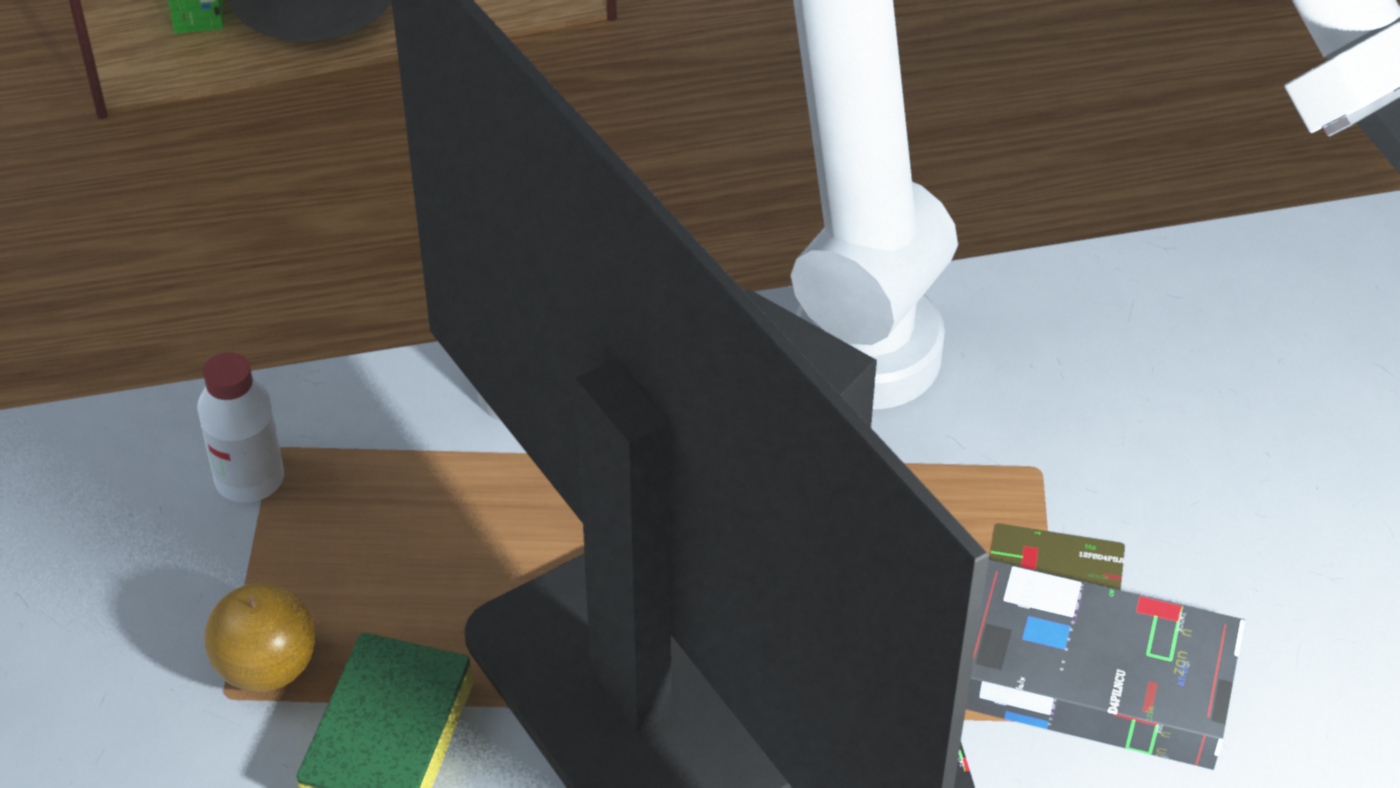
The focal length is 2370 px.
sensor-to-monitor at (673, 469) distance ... 1.29 metres
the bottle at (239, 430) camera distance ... 1.53 metres
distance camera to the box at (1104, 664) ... 1.45 metres
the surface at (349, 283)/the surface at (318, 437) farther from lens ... the surface at (349, 283)
